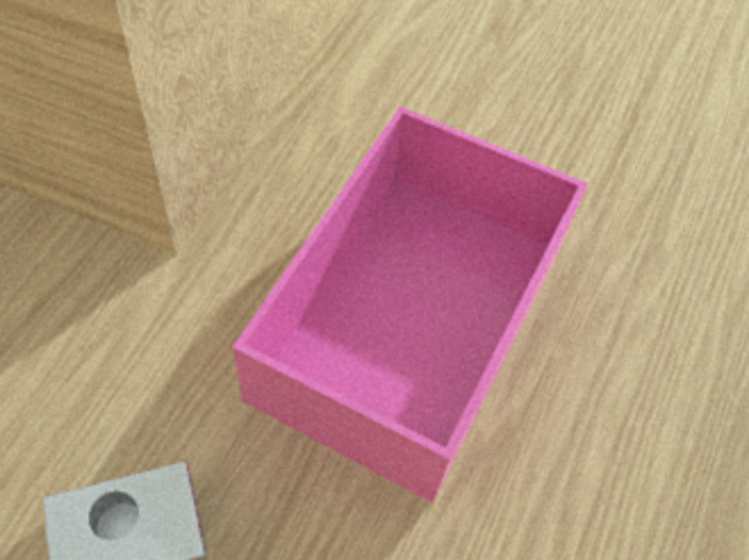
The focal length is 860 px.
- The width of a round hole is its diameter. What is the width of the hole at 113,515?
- approx. 2.4 cm
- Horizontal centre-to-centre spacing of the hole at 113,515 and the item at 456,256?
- approx. 19.2 cm
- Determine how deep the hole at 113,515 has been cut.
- approx. 1.9 cm
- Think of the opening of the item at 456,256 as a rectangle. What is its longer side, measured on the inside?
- approx. 17.1 cm
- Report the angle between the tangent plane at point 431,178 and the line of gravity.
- approx. 1 deg
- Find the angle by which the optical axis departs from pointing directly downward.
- approx. 32 deg
